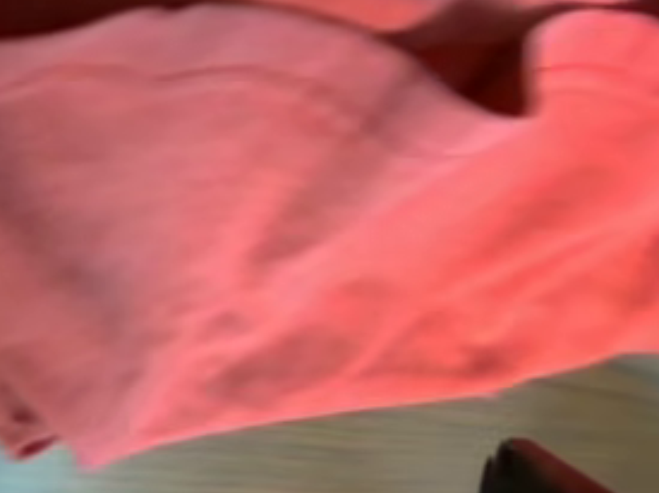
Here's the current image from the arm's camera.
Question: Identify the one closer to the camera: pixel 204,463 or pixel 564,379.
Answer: pixel 204,463

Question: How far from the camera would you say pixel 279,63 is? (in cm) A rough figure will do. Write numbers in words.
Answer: fourteen centimetres

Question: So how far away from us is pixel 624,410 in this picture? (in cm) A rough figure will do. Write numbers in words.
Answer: thirty-four centimetres

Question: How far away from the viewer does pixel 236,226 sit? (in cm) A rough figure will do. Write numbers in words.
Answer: fifteen centimetres

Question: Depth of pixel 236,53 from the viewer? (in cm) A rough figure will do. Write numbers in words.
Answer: fourteen centimetres

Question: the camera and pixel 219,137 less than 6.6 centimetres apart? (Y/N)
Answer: N

